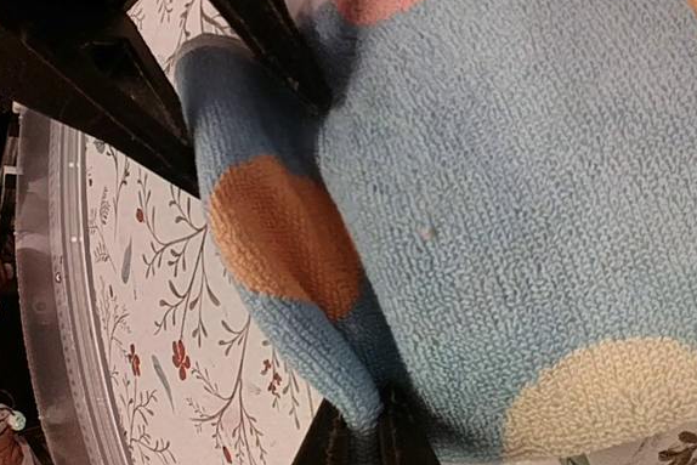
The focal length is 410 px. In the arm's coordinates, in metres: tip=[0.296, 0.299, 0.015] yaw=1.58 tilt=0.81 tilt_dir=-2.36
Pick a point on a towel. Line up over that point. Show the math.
Towel: pixel (500, 236)
Spot straight below the gripper: (364, 403)
Gap right in the image ~ 0.035 m
Gap up in the image ~ 0.042 m
Image right, in the arm's axes = (cos(yaw), sin(yaw)) = (cos(1.58), sin(1.58)) = (-0.009, 1.000)
Image up, in the arm's axes = (-sin(yaw), cos(yaw)) = (-1.000, -0.009)
Move = gap right * image right + gap up * image up = 0.035 * (-0.009, 1.000) + 0.042 * (-1.000, -0.009) = (-0.042, 0.035) m
New position = tip + move = (0.296, 0.299) + (-0.042, 0.035) = (0.254, 0.334) m
Distance to move = sqrt((-0.042)**2 + 0.035**2) = 0.055 m
Lined up already (within 0.02 m)? 0.055 >= 0.02, so no
